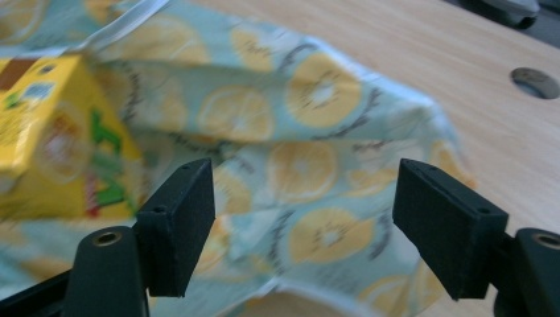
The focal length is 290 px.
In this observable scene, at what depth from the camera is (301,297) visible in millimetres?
177

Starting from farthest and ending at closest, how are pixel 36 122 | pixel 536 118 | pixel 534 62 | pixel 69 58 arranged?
1. pixel 534 62
2. pixel 536 118
3. pixel 69 58
4. pixel 36 122

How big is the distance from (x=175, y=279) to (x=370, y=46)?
325 millimetres

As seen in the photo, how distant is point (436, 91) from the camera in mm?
287

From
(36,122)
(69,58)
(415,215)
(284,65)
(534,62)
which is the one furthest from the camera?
(534,62)

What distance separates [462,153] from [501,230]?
21.0 cm

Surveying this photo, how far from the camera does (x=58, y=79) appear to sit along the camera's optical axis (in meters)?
0.127

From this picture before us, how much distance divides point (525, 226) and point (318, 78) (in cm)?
18.8

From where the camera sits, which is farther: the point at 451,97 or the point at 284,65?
the point at 451,97

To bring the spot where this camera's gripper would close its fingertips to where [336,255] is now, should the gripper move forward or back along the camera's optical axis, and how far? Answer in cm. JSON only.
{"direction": "forward", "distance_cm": 4.2}

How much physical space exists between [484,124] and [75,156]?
1.033ft

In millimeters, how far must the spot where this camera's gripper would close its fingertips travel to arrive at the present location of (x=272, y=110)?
80

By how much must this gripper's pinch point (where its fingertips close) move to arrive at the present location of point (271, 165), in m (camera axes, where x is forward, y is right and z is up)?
(0.094, -0.015, 0.001)

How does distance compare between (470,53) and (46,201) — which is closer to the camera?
(46,201)

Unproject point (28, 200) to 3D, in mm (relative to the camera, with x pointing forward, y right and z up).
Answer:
(113, -99, -17)

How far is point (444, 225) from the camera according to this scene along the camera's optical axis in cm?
7.5

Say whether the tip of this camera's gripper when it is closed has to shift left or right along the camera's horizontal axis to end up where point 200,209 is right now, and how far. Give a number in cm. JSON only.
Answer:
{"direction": "left", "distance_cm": 3.3}

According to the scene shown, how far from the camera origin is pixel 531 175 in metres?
0.235

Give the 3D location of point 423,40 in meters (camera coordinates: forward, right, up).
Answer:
(0.336, 0.169, 0.139)

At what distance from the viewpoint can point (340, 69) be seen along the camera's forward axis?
171 mm

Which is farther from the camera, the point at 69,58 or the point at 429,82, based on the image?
the point at 429,82

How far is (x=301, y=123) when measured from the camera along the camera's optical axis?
179mm

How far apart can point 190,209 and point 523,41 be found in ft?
1.441

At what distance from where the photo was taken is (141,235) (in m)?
0.067

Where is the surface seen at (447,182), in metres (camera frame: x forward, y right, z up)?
(0.080, 0.047, -0.007)

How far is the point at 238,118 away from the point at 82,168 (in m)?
0.089

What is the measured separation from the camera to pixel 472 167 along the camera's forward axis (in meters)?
0.237
